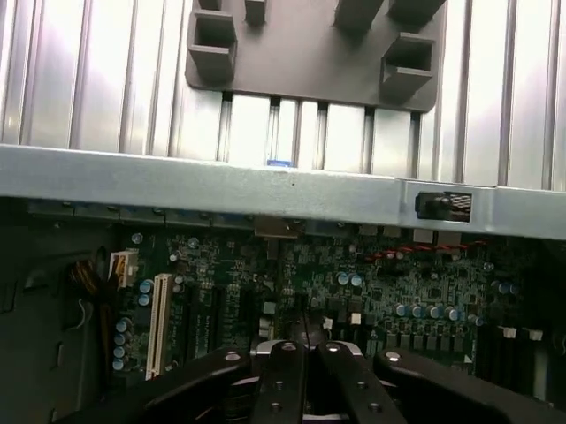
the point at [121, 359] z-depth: 25 centimetres
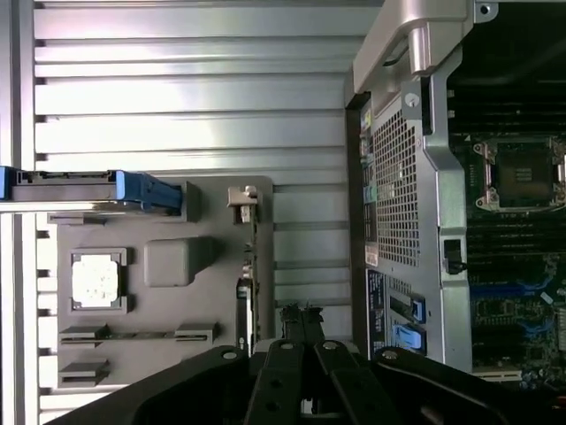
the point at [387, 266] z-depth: 28 centimetres
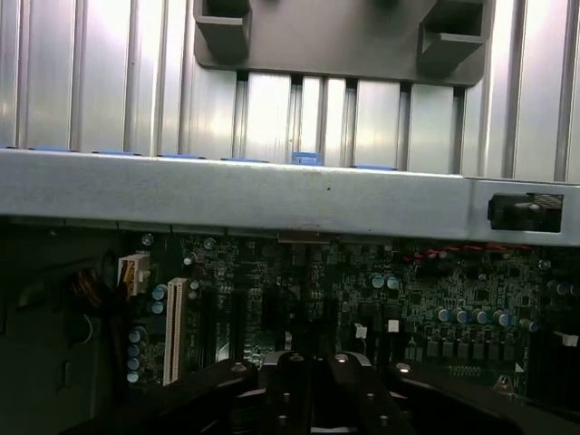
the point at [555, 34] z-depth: 26 centimetres
